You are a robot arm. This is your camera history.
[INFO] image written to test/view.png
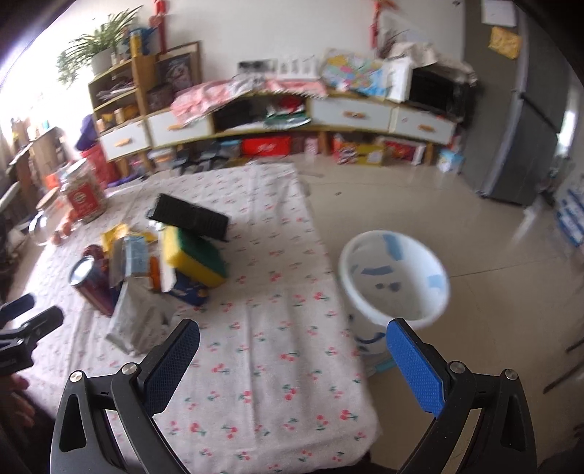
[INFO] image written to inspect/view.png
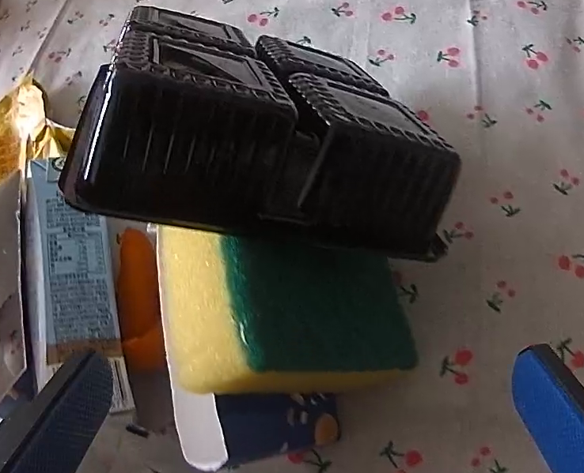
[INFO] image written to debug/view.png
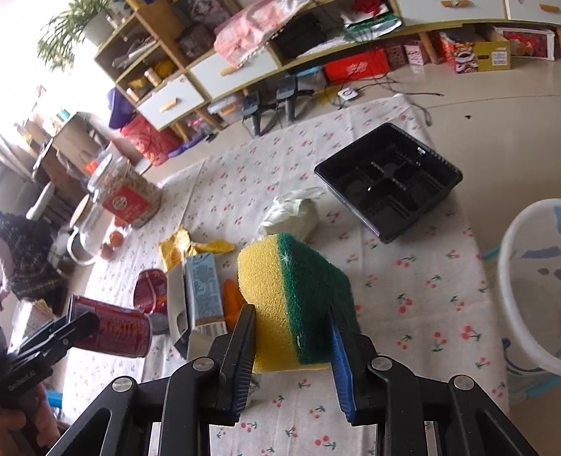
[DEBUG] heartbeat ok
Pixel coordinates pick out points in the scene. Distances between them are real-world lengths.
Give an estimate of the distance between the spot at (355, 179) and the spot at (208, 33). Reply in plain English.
The spot at (355, 179) and the spot at (208, 33) are 128.6 cm apart.

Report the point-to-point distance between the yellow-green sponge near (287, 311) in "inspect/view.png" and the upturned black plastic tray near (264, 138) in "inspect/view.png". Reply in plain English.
A straight line from the yellow-green sponge near (287, 311) in "inspect/view.png" to the upturned black plastic tray near (264, 138) in "inspect/view.png" would be 4.4 cm long.

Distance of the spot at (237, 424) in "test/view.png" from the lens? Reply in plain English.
The distance between the lens and the spot at (237, 424) in "test/view.png" is 17.5 cm.

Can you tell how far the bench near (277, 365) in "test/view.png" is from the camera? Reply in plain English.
The distance from the camera to the bench near (277, 365) in "test/view.png" is 22.2 cm.

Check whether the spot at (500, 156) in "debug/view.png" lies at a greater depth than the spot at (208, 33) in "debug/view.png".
no

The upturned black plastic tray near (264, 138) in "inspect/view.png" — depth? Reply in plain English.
The upturned black plastic tray near (264, 138) in "inspect/view.png" appears at a camera distance of 11.3 cm.

